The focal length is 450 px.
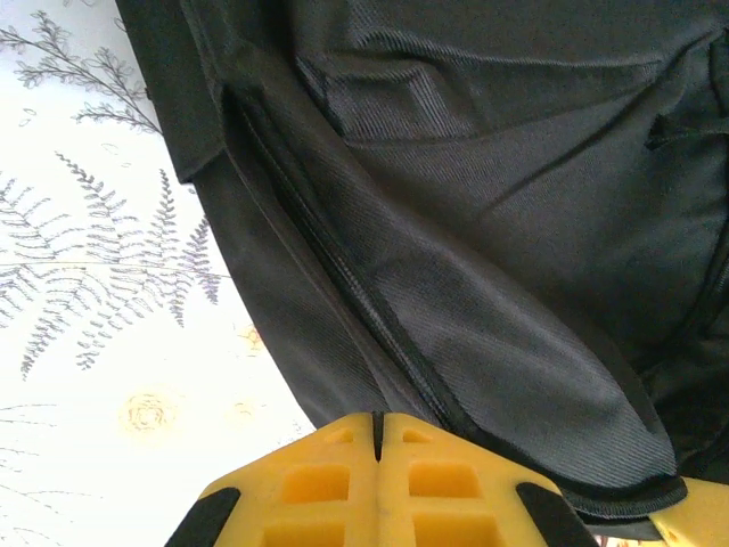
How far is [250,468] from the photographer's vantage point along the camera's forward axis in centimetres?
6.9

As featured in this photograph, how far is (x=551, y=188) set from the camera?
24.9 cm

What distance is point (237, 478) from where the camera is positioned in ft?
0.22

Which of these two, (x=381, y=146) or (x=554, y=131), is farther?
(x=554, y=131)

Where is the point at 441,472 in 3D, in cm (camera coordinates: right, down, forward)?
(1.2, 3.3, 7.3)

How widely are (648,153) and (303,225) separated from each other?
0.777 ft

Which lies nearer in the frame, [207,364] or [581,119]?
[207,364]

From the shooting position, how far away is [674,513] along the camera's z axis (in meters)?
0.16

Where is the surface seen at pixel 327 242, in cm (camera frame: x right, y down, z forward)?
(-1.4, -1.1, 15.5)

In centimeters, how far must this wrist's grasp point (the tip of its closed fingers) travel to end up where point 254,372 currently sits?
15.6

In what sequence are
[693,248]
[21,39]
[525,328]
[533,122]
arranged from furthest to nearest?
1. [693,248]
2. [533,122]
3. [21,39]
4. [525,328]

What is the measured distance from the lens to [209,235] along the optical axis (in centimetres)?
22.6

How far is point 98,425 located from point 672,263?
334 mm

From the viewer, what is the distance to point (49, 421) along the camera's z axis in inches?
7.73

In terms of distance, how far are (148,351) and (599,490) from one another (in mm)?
201

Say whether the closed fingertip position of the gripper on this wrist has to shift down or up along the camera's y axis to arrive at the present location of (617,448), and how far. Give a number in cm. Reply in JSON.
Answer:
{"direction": "down", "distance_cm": 2.7}

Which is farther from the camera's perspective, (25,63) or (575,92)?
(575,92)

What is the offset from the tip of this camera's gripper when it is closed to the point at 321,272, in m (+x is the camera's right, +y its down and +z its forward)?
(-0.018, -0.035, 0.061)

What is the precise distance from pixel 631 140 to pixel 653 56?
5.3 cm

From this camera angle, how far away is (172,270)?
0.22 m

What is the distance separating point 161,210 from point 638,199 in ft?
0.90

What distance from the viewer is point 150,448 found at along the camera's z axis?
213 millimetres

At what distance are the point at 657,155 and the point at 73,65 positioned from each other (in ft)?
1.07

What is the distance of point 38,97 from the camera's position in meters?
0.20

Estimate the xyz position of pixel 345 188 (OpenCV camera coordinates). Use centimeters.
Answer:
(-0.8, -3.0, 15.8)

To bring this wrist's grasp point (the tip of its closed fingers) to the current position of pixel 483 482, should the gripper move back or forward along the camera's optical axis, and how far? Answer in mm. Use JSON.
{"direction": "back", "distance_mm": 27}

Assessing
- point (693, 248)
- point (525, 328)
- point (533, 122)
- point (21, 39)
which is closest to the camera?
point (525, 328)
